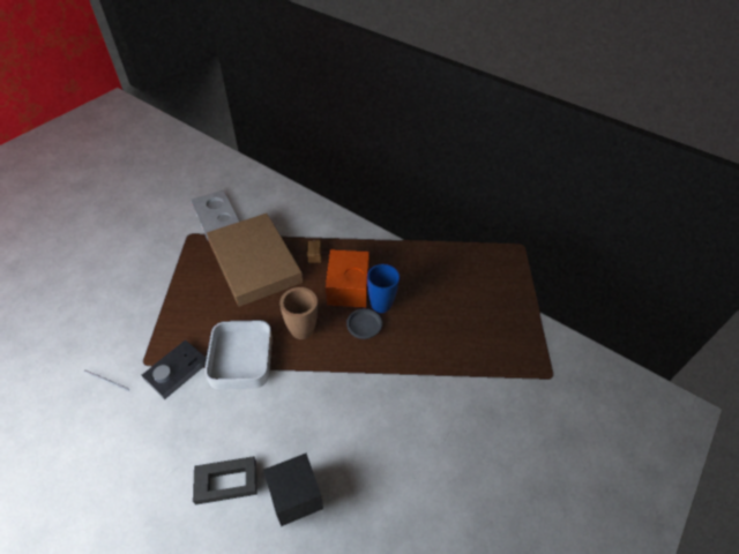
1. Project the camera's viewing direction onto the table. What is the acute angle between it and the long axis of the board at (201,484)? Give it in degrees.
79 degrees.
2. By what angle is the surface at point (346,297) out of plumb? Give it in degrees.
0 degrees.
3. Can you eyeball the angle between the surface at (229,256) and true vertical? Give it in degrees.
90 degrees.
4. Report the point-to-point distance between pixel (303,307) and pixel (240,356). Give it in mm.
126 millimetres.
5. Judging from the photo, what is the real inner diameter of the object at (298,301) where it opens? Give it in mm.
48 millimetres.
